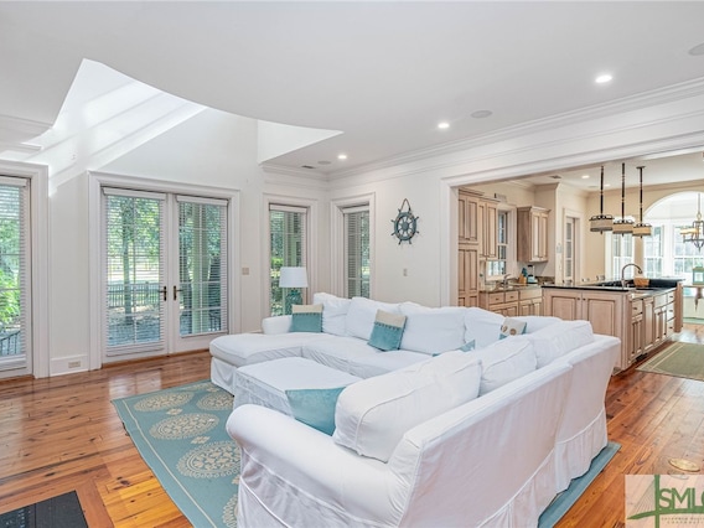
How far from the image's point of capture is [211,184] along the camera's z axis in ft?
18.8

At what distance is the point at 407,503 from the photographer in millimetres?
1228

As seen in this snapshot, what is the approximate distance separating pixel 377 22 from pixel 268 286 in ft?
14.7

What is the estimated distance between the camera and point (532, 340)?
2.27 meters

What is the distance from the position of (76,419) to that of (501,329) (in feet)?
11.7

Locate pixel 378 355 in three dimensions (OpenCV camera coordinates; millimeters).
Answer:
(247, 837, 3705)

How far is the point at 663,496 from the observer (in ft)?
7.39

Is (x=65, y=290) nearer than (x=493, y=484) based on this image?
No

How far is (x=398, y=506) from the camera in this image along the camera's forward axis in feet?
4.04

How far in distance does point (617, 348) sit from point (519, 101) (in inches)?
90.9

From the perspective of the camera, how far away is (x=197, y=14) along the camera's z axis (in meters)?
2.37

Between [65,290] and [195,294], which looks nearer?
[65,290]

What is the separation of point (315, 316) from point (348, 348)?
0.93 meters

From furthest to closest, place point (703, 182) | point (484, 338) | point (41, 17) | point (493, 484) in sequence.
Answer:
point (703, 182) → point (484, 338) → point (41, 17) → point (493, 484)

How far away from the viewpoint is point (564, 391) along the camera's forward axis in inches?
79.6

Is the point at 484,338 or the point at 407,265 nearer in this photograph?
the point at 484,338

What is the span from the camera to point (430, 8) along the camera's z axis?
2305 mm

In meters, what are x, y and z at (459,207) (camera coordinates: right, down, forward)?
(1.50, -0.79, 5.63)

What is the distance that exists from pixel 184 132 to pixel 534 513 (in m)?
5.61

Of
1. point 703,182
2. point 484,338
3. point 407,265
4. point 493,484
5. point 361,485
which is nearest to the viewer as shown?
point 361,485

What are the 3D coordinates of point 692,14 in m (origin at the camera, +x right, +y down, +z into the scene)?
(1.99, -1.46, 2.35)

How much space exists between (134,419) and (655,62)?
15.9 feet

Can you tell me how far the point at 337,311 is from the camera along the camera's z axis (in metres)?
4.72
